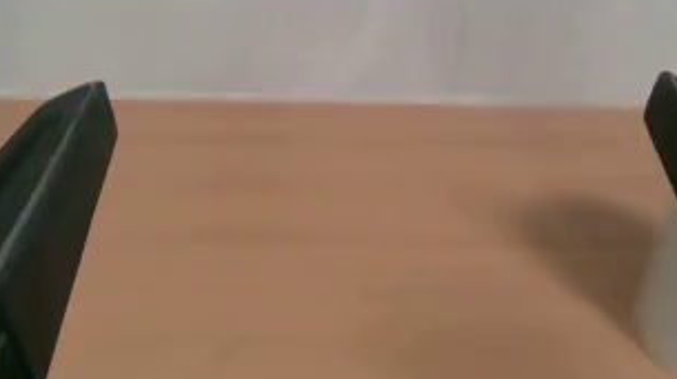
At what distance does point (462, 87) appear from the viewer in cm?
104.8

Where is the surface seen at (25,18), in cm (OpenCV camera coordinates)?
(-41.8, -22.9, 94.5)

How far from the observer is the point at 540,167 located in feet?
2.849

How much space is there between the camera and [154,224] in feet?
2.358

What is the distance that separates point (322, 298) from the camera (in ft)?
2.073

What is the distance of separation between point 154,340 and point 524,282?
0.329 meters

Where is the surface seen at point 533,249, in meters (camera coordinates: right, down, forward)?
(0.191, 0.058, 0.713)

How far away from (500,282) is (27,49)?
2.307 feet

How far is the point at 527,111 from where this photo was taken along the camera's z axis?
1029 millimetres

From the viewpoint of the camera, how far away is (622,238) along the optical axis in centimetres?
73.5

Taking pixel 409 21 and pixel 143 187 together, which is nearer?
pixel 143 187

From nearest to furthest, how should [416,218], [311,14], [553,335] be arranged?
1. [553,335]
2. [416,218]
3. [311,14]

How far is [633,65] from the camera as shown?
3.439 feet

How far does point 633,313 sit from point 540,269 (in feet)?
0.295

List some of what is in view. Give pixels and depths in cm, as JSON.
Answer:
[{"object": "desk", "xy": [334, 282], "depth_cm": 65.1}]

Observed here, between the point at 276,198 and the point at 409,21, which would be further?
the point at 409,21

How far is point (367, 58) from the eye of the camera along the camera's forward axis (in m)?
1.011

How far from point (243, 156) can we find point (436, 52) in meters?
0.335
